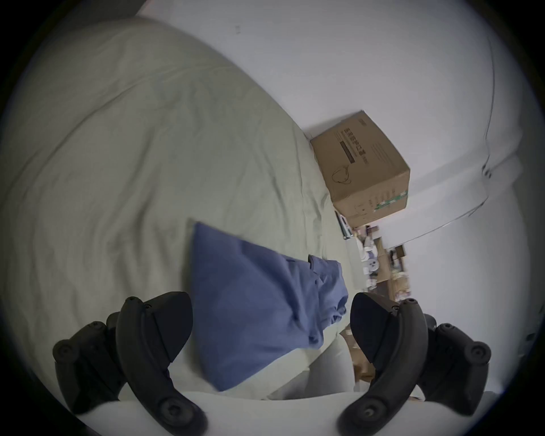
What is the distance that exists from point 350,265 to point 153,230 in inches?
33.31

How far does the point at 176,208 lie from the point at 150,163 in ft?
0.212

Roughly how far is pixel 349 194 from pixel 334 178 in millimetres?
150

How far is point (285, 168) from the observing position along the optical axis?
46.2 cm

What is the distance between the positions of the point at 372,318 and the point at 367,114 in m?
1.352

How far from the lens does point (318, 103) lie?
2.817ft

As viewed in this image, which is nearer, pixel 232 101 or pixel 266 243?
pixel 266 243

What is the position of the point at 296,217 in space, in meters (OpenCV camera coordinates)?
(0.059, -0.004, 0.398)

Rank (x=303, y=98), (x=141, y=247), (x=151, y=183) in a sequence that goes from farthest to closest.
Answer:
1. (x=303, y=98)
2. (x=151, y=183)
3. (x=141, y=247)

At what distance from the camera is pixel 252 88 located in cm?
58.1

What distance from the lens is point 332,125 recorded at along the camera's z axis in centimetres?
102.8

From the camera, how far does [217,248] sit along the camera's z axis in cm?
17.7

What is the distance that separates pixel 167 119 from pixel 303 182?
0.456 metres

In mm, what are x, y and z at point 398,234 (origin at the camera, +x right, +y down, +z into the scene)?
(2307, 285, 2364)

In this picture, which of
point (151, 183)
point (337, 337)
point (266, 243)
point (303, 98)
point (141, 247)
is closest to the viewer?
point (141, 247)

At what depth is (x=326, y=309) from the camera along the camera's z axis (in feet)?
1.031

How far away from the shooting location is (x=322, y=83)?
72.4 cm

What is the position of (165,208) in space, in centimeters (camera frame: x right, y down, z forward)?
(-11.6, -1.1, 15.0)

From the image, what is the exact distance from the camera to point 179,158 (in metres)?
0.184

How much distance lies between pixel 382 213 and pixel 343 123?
2.418ft

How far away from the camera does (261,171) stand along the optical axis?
340 mm

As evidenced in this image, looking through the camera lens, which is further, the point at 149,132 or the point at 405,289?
the point at 405,289

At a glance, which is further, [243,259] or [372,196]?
[372,196]
